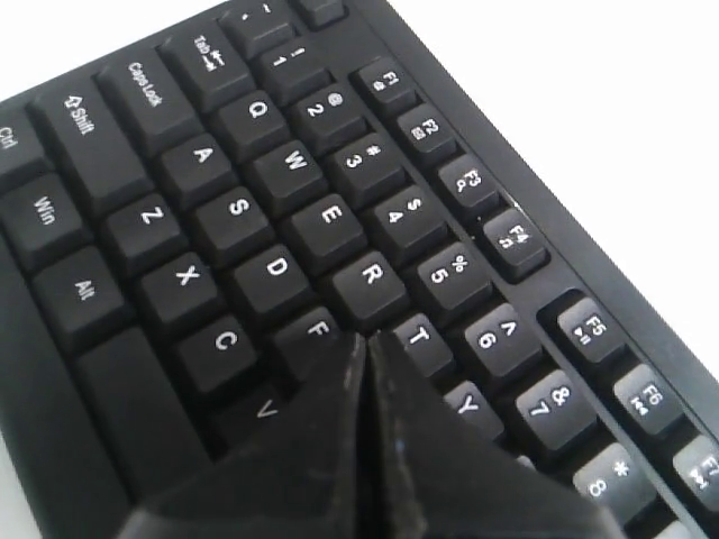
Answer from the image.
Depth aside, aligning with the keyboard at pixel <251, 184> needs a move of 2.9 cm to the left and 3.9 cm up.
The gripper's remaining advance to be level with the keyboard at pixel <251, 184> is 4.1 cm.
